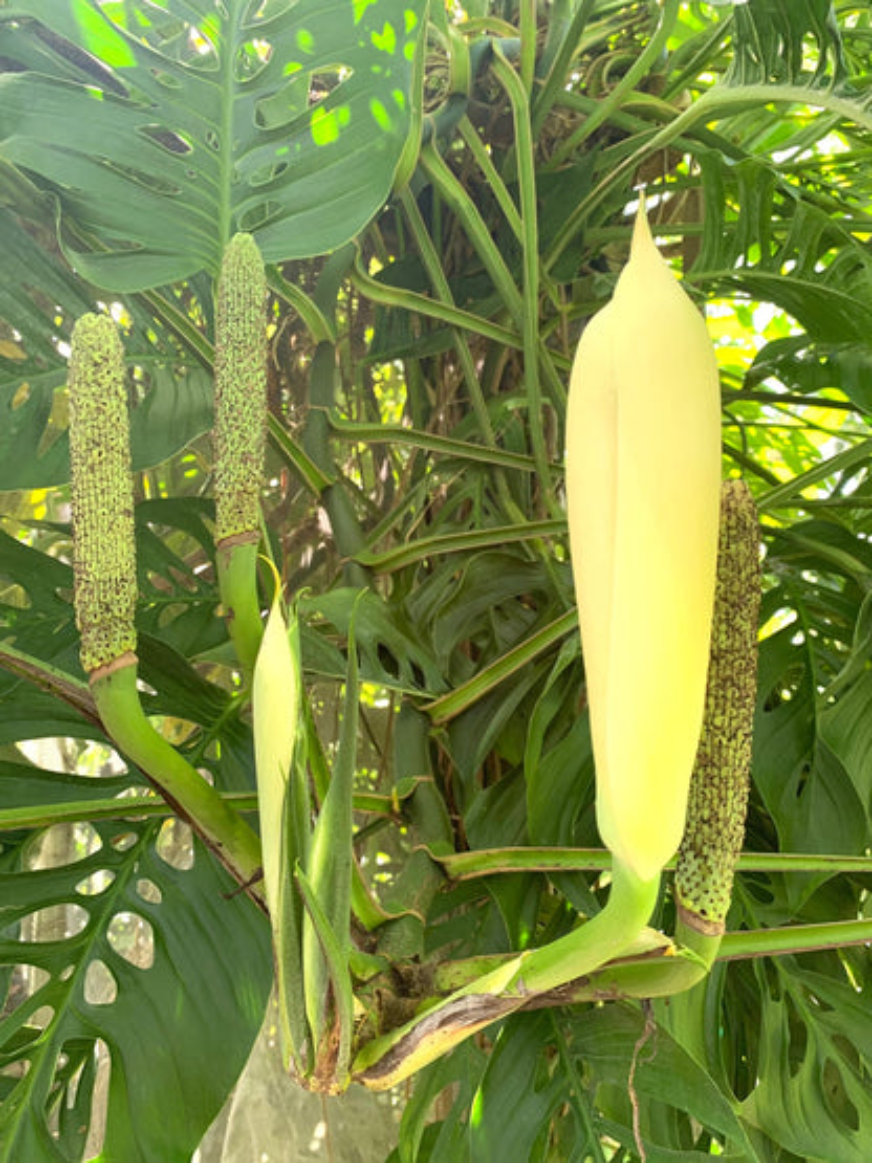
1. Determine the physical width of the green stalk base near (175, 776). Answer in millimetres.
Roughly 20 mm.
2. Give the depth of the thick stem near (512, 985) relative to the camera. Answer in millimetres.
Roughly 691 mm.
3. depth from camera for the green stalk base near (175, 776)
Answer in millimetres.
Roughly 798 mm.
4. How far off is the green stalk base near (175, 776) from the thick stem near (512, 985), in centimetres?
Roughly 20.6 cm.
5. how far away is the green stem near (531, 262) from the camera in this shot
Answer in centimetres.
Roughly 121.8 cm.
